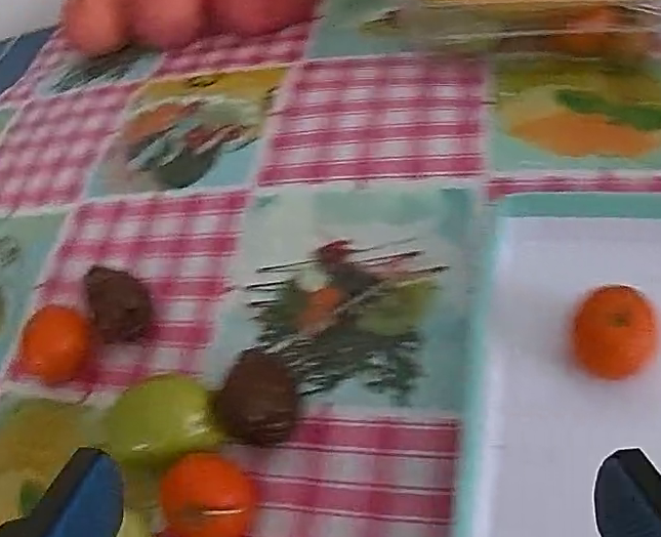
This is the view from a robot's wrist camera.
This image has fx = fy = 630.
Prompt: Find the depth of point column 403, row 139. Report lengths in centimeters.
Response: 33.1

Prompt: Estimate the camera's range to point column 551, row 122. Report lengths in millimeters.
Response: 315

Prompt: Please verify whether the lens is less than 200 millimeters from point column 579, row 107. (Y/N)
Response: N

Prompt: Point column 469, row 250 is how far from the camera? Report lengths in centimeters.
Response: 28.4

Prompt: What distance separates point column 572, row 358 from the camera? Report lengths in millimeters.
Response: 236

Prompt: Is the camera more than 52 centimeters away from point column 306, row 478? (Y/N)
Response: N

